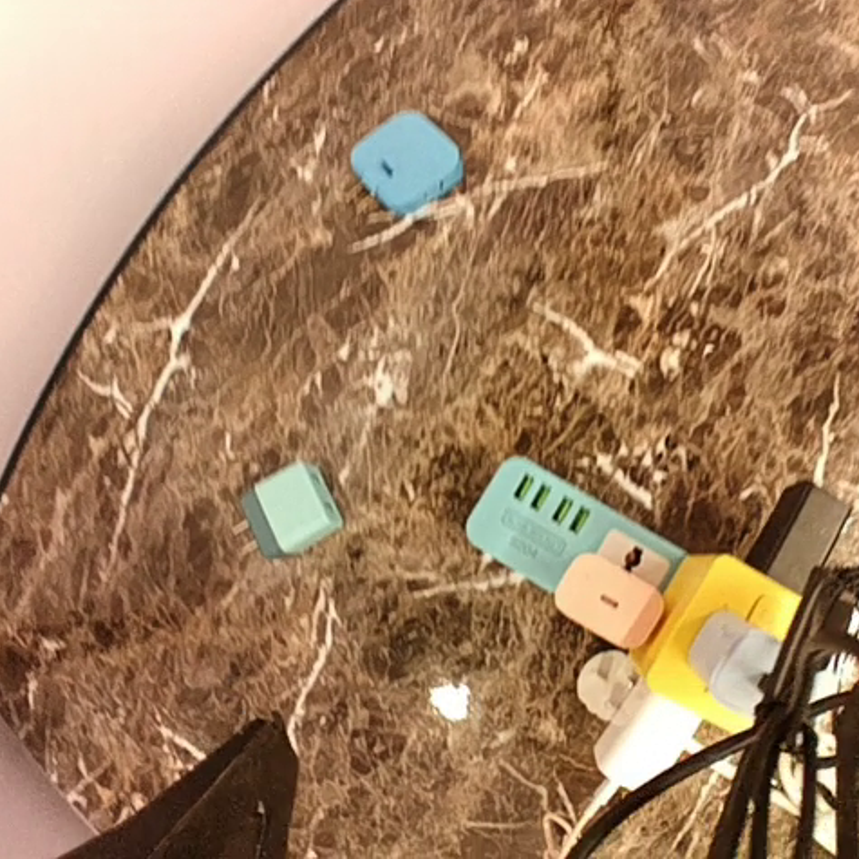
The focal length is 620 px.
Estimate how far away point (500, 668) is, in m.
0.313
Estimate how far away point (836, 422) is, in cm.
31.7
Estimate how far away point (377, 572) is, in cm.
32.9
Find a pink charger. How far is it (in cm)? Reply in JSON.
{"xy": [610, 601], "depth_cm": 24.3}
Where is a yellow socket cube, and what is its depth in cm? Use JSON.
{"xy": [709, 583], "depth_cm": 22.3}
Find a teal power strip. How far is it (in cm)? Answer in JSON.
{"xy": [532, 519], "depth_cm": 29.5}
